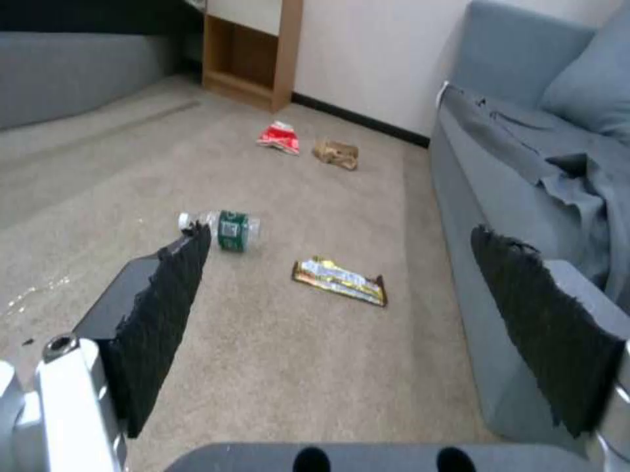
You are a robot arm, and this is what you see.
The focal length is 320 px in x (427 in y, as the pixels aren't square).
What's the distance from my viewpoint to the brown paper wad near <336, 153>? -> ~1.260 metres
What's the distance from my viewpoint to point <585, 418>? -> ~0.077 metres
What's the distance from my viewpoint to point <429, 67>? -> ~1.684 metres
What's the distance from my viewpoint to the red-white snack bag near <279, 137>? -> ~1.270 metres
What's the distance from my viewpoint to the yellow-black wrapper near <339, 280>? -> ~0.715 metres
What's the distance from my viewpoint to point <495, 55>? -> ~1.462 metres
